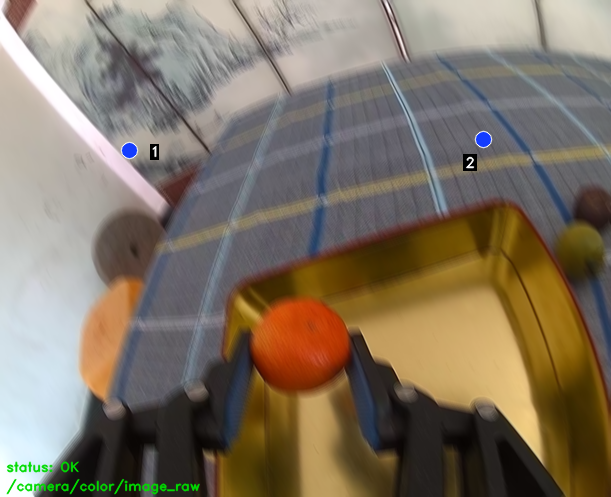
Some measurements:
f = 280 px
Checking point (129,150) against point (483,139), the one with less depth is point (483,139).
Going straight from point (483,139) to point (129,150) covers 62 inches.
